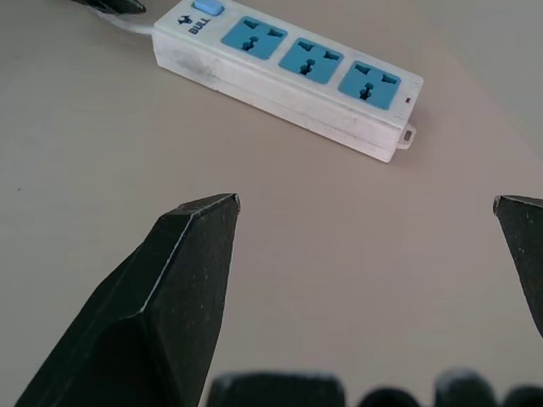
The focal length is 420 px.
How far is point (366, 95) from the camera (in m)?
0.284
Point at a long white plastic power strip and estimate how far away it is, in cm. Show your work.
Location: (351, 97)
Endpoints: (162, 18), (407, 121)
Size in pixels = √((407 − 162)² + (121 − 18)²) = 266 px
Actual size ≈ 17.8 cm
Distance from the camera = focal length × actual size / size in pixels = 420 × 17.8 / 266 = 28.1 cm
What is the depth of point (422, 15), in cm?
40.7
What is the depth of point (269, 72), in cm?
27.3
